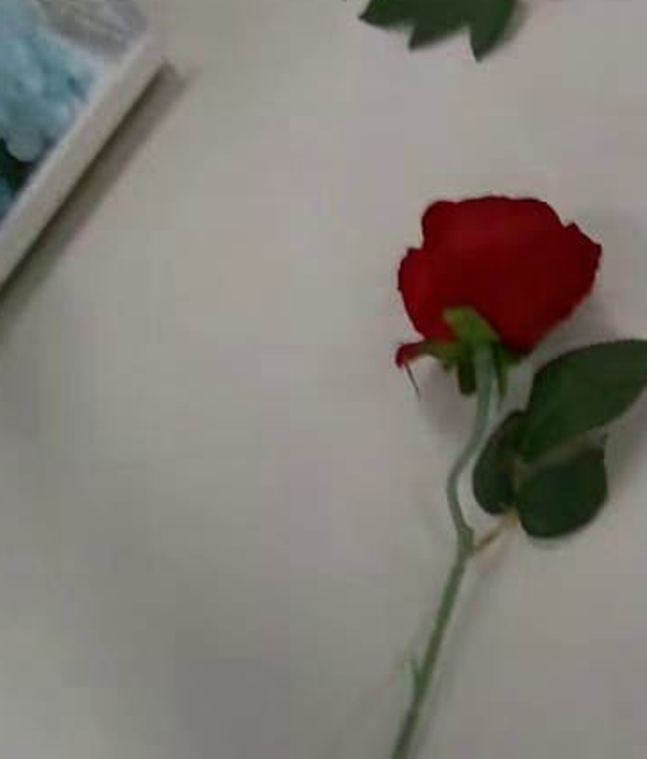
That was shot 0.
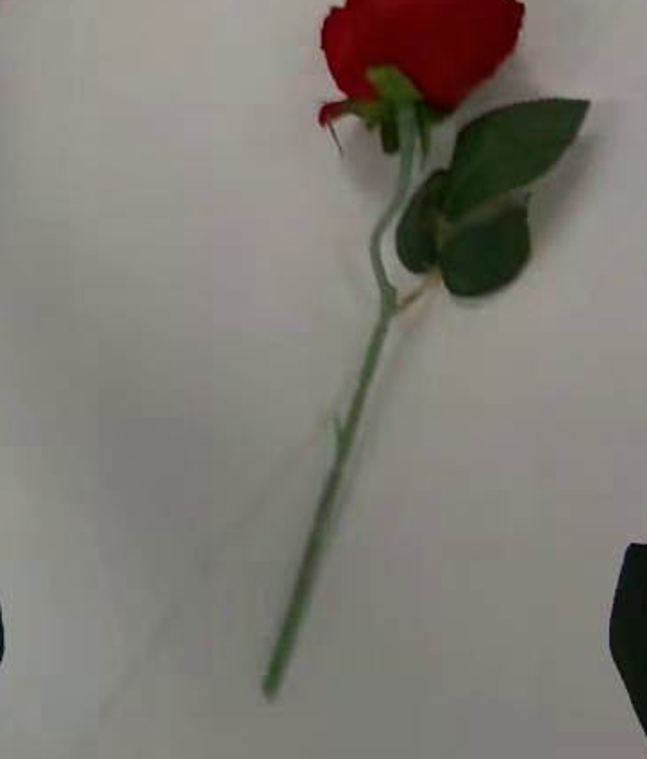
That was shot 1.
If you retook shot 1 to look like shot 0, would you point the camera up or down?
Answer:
up
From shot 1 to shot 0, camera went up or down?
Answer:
up
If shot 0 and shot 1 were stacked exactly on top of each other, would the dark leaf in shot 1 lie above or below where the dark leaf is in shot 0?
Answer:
above
